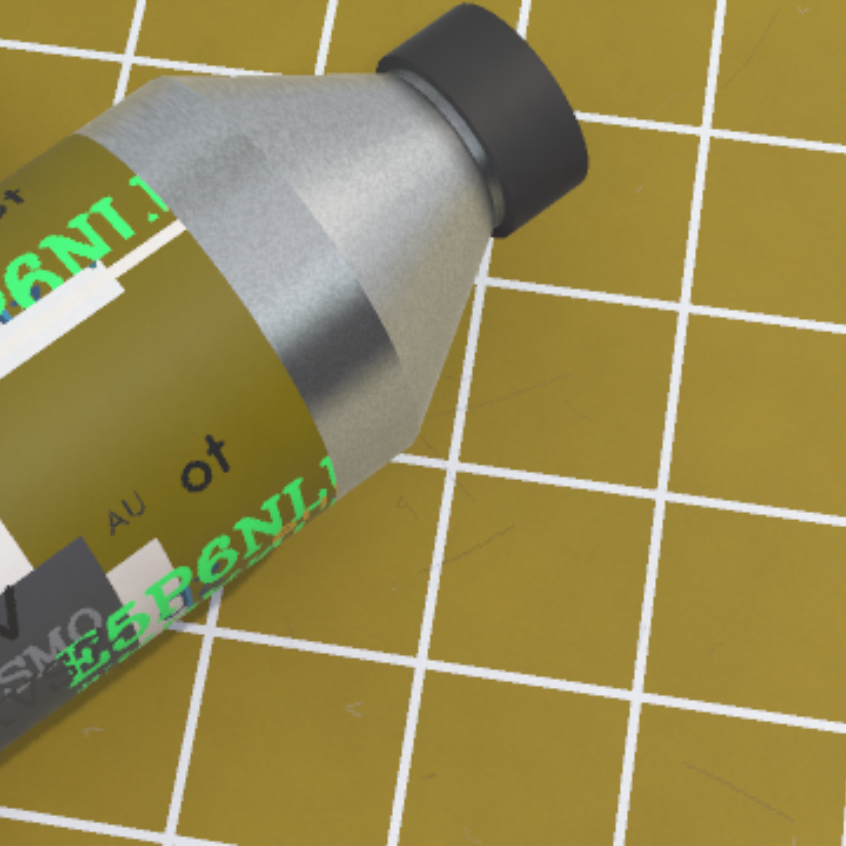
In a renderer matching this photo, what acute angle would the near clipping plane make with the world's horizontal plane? 23°.
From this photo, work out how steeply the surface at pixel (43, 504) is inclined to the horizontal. 36°.
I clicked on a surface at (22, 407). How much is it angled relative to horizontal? 15°.
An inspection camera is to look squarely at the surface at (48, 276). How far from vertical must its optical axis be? 8°.
